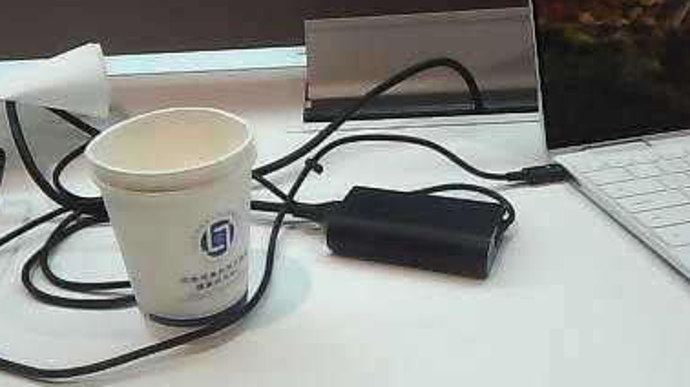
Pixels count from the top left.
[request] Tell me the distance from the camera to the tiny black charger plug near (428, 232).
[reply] 43.5 centimetres
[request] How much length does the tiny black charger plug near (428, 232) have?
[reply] 9.4 centimetres
